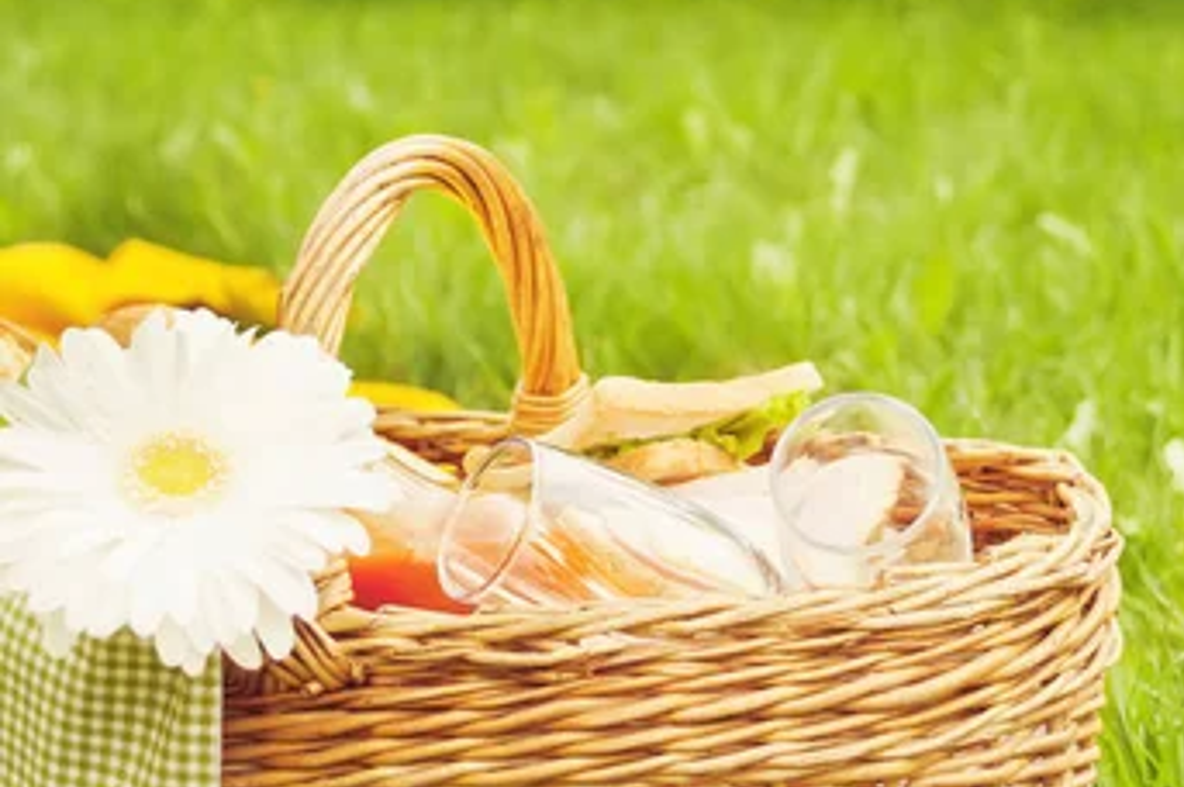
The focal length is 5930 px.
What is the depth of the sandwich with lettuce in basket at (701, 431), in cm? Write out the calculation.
Edges: (546, 436), (793, 418)
Physical size ~ 8.5 cm
Size in pixels = sqrt((793 - 546)**2 + (436 - 418)**2) = 248 px
Depth = focal length * physical size / size in pixels = 5930 * 8.5 / 248 = 203.2 cm
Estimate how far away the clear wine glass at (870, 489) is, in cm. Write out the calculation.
Edges: (770, 489), (960, 489)
Physical size ~ 6.0 cm
Size in pixels = 960 - 770 = 190 px
Depth = focal length * physical size / size in pixels = 5930 * 6.0 / 190 = 187.3 cm
